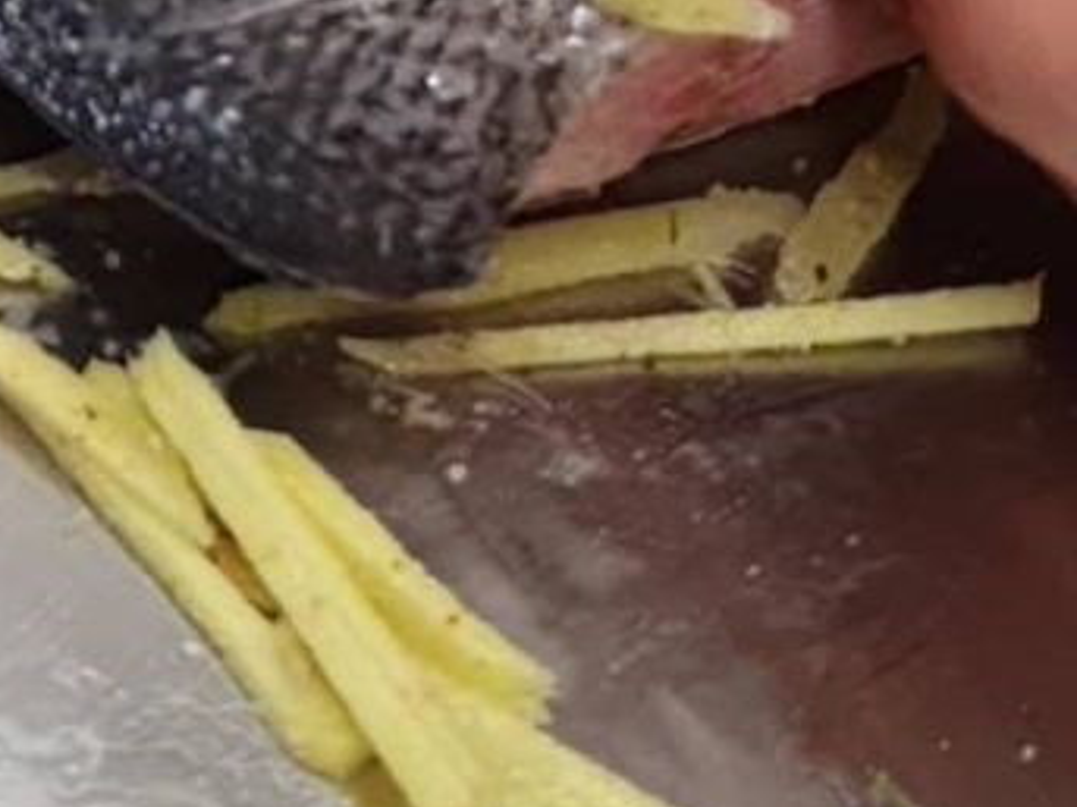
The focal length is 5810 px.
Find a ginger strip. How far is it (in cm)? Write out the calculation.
Position in the image: (708, 334)
Edge pixels: (356, 359), (1040, 309)
Apparent size = √((1040 - 356)² + (359 - 309)²) = 686 px
Actual size ≈ 6.2 cm
Distance from the camera = focal length · actual size / apparent size = 5810 · 6.2 / 686 = 52.5 cm
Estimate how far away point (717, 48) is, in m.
0.505
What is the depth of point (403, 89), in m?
0.500
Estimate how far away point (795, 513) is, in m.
0.515
